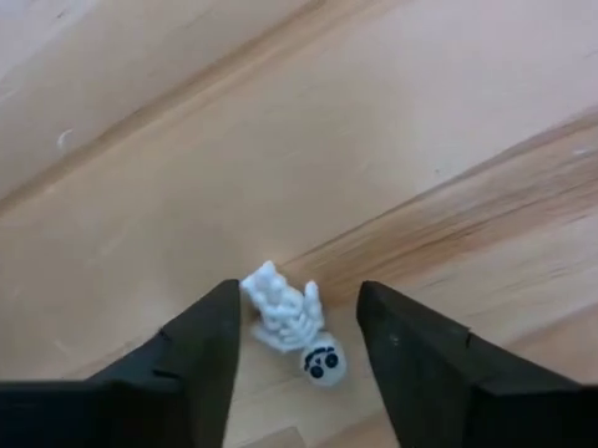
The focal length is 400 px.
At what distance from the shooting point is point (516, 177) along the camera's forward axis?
0.326 ft

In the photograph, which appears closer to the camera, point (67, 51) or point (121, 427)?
point (121, 427)

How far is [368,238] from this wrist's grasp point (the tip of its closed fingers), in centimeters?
2.4

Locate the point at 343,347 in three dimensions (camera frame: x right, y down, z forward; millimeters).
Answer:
(12, 34, 111)

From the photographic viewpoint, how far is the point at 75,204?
114 mm

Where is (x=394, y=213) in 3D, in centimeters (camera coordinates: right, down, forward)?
(2.4, -0.3, 10.4)

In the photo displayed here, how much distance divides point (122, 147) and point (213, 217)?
3.2 cm

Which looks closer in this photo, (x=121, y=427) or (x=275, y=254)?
(x=121, y=427)

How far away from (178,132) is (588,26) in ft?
0.32

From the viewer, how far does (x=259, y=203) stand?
10.7cm

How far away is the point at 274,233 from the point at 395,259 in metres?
0.03

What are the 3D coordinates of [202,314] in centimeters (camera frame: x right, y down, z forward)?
(-2.0, 1.9, 8.1)

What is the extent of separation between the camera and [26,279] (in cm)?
11.9

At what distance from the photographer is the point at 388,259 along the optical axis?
0.11 m

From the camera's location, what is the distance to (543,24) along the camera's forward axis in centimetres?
9.4

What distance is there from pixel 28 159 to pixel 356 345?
10.9 centimetres

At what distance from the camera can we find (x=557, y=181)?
0.10m

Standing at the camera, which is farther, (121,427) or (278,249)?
(278,249)

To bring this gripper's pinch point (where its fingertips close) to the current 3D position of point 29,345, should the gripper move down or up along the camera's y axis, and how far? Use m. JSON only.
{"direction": "down", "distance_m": 0.019}

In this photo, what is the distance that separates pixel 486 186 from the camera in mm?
100

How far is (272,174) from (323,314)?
1.57 inches

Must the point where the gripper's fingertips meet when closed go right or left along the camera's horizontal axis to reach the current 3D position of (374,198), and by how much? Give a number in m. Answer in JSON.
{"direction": "right", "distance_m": 0.018}

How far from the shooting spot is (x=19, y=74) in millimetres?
110

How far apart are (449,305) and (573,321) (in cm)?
2.9

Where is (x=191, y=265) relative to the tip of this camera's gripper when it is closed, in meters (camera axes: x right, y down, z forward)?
(-0.032, -0.008, 0.002)
